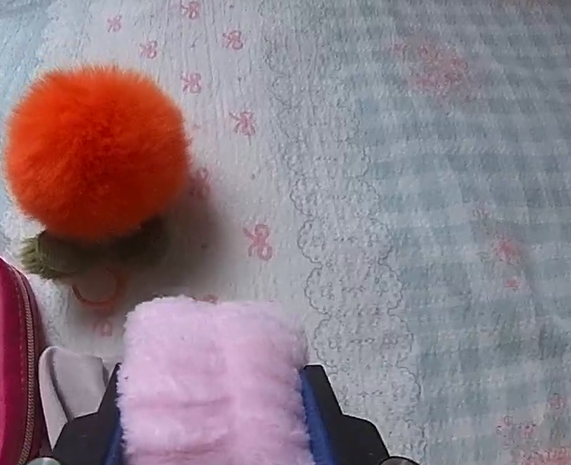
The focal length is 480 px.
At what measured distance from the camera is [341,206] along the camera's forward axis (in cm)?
19.3

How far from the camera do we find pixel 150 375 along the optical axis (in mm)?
97

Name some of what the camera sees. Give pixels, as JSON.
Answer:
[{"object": "pink plush band", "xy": [215, 428]}]

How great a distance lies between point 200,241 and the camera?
18.9 centimetres

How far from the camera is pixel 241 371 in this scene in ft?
0.334

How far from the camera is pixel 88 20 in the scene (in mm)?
249

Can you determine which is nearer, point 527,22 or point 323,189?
point 323,189

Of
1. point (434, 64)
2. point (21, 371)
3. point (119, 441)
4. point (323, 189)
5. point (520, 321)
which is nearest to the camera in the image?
point (119, 441)

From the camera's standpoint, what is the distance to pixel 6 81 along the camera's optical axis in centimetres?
23.4

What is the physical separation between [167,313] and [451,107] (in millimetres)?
167

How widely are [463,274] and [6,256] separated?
197 millimetres

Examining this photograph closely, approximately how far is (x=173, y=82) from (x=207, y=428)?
0.593ft

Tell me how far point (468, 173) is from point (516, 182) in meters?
0.023

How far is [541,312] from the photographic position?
6.76 inches

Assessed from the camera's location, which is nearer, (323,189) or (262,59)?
(323,189)

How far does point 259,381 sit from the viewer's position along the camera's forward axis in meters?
0.101

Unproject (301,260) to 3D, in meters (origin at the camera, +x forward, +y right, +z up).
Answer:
(0.184, 0.006, -0.011)

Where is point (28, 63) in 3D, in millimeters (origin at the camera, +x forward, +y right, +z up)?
(239, -147, 102)
